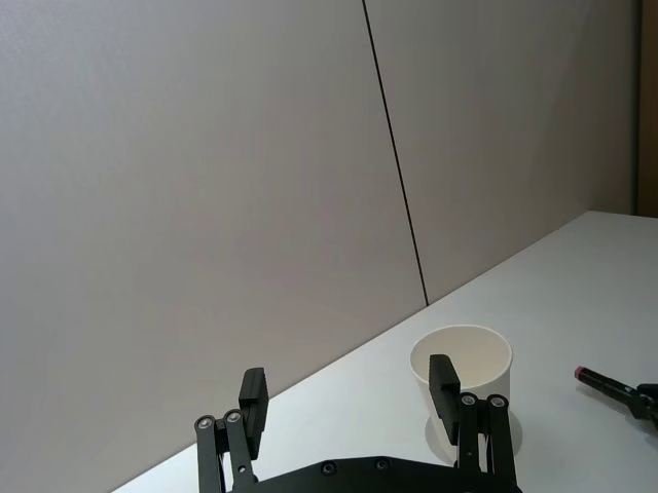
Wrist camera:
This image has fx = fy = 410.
[INFO] nearest to cam (point (338,137)|the cup located at (468,362)): The cup located at (468,362)
[INFO] far object point (508,106) vs point (388,445): Point (508,106)
[INFO] range to point (505,231): 67.7 cm
[INFO] spatial distance point (505,231) to the cup located at (468,362): 37.4 cm
[INFO] camera range to point (408,228): 57.6 cm
[INFO] point (25,148) z-depth: 35.0 cm
[INFO] viewer distance to point (448,151): 58.7 cm
[INFO] line length point (508,106) to point (388,445): 52.1 cm
